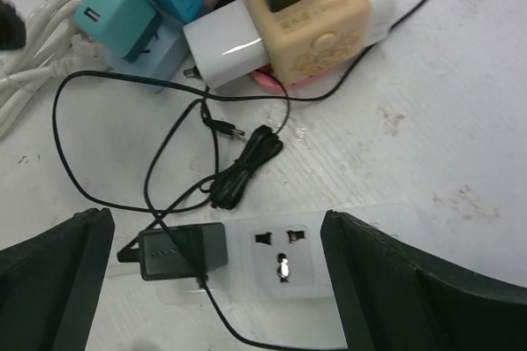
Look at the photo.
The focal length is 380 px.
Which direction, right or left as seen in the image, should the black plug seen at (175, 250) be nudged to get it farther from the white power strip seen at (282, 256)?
Left.

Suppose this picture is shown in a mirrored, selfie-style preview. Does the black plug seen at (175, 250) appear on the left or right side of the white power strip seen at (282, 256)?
Right.

